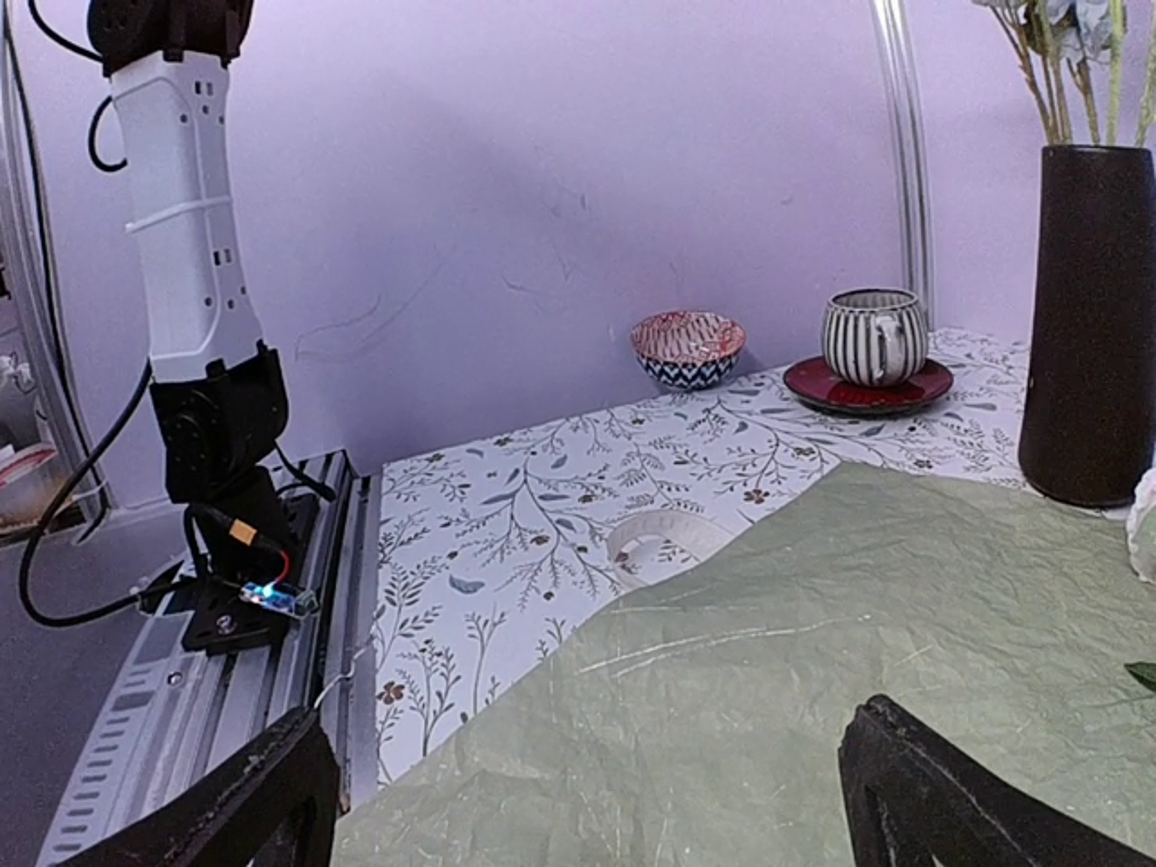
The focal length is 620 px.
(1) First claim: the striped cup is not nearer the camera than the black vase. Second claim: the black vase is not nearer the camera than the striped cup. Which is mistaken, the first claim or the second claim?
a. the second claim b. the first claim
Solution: a
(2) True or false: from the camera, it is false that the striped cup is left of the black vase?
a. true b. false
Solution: b
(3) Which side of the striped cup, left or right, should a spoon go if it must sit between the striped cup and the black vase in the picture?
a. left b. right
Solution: b
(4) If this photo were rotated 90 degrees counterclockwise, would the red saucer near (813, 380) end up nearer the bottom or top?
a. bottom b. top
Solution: b
